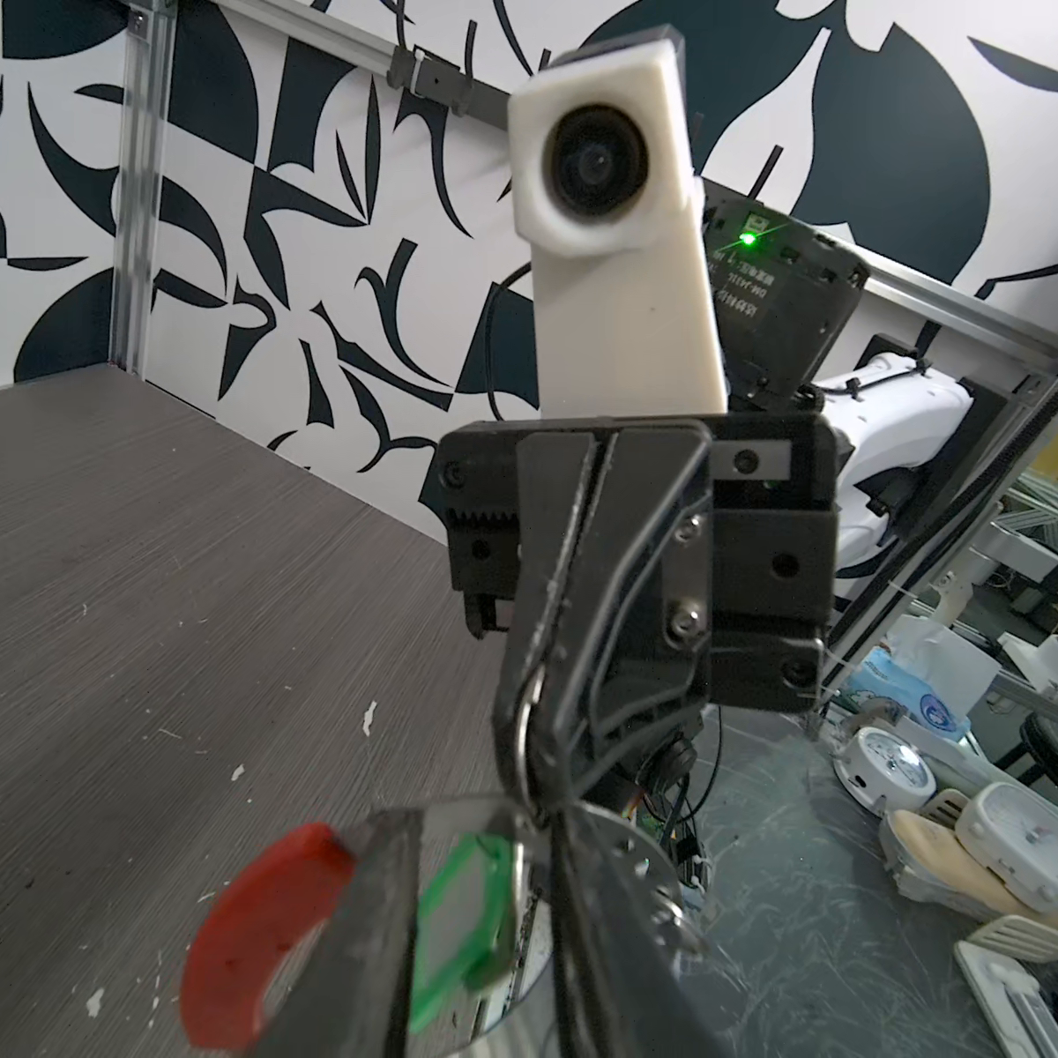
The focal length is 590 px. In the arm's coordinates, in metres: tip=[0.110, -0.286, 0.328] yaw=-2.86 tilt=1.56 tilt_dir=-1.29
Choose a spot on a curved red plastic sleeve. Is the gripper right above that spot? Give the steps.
Curved red plastic sleeve: pixel (279, 897)
Spot straight below the gripper: (475, 848)
Gap right in the picture ≈ -0.027 m
Gap up in the picture ≈ 0.000 m
Picture right, in the arm's axes = (cos(yaw), sin(yaw)) = (cos(-2.86), sin(-2.86)) = (-0.961, -0.278)
Picture up, in the arm's axes = (-sin(yaw), cos(yaw)) = (0.278, -0.961)
Move = gap right × picture right + gap up × picture up = -0.027 × (-0.961, -0.278) + 0.000 × (0.278, -0.961) = (0.026, 0.008) m
New position = tip + move = (0.110, -0.286) + (0.026, 0.008) = (0.136, -0.278) m
Distance to move = √(0.026² + 0.008²) = 0.027 m
Lined up (within 0.02 m)? 0.027 ≥ 0.02, so no
